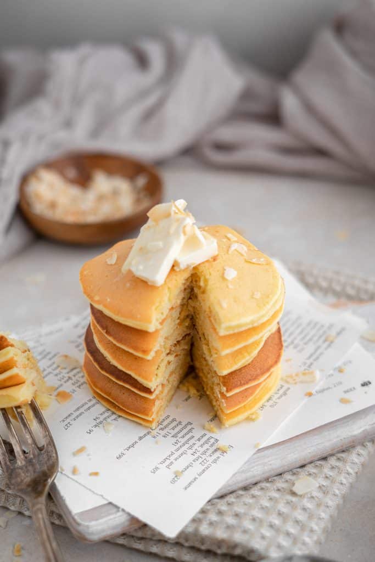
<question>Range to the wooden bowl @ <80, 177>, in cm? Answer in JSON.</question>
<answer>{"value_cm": 69.8}</answer>
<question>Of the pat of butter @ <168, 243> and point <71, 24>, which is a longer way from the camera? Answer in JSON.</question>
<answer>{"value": "point <71, 24>"}</answer>
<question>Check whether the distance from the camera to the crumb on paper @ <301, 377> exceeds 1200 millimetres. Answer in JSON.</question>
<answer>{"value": false}</answer>
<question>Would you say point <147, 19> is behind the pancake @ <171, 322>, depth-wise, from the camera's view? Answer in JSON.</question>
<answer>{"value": true}</answer>
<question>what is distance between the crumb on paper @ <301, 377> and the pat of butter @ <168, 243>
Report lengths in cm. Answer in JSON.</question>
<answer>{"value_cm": 10.2}</answer>
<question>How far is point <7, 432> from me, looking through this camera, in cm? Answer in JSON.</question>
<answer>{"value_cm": 45.5}</answer>
